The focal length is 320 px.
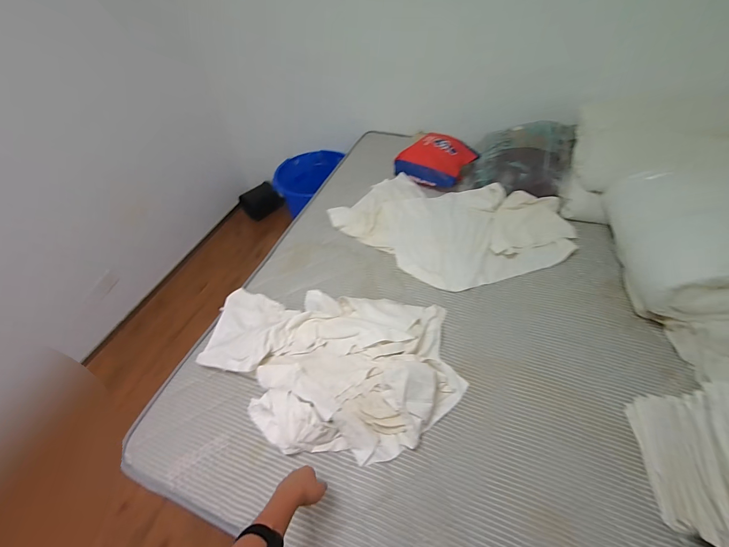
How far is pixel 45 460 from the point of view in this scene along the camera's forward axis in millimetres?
1205

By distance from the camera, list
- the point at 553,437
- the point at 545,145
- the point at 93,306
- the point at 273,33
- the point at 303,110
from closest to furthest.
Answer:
the point at 553,437, the point at 545,145, the point at 93,306, the point at 273,33, the point at 303,110

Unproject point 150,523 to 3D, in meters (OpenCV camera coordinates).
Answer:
(-0.826, 0.964, 1.229)

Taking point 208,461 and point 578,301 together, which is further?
point 578,301

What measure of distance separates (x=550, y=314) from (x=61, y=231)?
207.7 centimetres

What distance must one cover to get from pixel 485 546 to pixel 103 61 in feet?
7.842

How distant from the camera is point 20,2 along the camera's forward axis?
1.208 m

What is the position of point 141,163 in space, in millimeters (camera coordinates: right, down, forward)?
(-1250, -615, 1783)

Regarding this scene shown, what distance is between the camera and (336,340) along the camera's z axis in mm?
972

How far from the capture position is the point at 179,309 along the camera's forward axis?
1866 millimetres

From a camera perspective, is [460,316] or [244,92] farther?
[244,92]

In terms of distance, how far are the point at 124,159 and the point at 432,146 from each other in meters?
1.608

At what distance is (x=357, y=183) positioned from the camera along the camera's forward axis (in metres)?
1.587

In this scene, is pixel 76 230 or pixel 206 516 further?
pixel 76 230

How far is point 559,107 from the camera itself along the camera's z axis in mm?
1646

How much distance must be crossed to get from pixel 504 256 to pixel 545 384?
0.493 meters

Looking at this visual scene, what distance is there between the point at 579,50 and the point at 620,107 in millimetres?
391

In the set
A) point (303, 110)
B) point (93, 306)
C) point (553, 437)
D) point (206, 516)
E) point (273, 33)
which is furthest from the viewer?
point (303, 110)

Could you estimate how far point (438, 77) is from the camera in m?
2.102

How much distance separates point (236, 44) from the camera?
77.19 inches

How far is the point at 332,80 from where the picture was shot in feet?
7.424

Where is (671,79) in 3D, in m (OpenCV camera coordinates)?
(1.093, -0.691, 1.135)

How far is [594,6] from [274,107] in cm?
186.4
